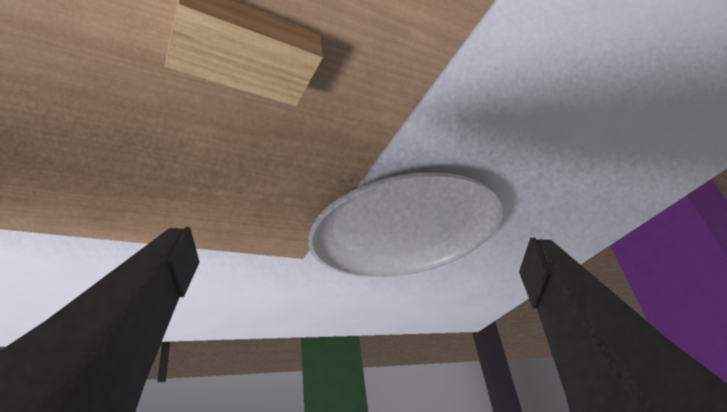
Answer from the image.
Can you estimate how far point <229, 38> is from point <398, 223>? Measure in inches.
8.1
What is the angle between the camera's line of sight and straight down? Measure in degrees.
57
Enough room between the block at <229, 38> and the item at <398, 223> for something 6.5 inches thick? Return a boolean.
False
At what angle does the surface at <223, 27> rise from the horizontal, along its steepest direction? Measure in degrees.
0
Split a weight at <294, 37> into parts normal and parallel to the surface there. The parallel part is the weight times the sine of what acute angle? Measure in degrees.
90
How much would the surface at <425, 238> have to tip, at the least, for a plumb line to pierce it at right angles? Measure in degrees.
0
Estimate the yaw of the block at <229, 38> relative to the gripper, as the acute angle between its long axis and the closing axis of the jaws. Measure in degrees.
28
